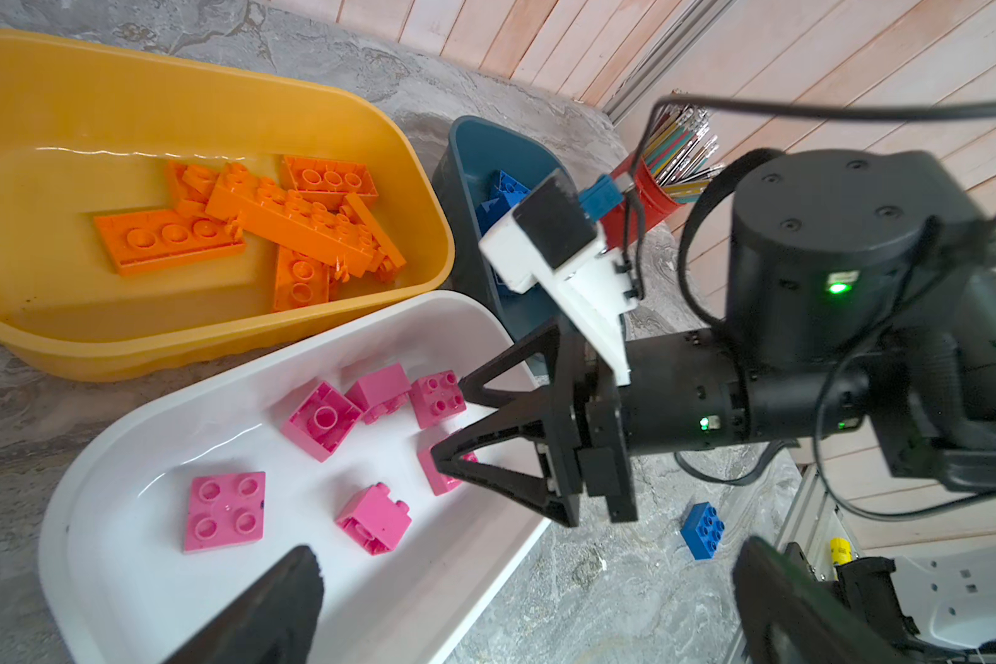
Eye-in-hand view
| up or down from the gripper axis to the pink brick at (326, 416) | down |
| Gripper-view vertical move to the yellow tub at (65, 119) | up |
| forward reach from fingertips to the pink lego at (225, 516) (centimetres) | 9 |
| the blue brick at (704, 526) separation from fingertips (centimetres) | 43 |
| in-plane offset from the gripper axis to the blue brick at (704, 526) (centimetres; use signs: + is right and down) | [19, 29] |
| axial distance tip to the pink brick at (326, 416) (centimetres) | 15 |
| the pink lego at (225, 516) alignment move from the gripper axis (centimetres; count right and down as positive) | [-15, 9] |
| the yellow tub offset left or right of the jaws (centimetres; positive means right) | -25 |
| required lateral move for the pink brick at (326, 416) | left |
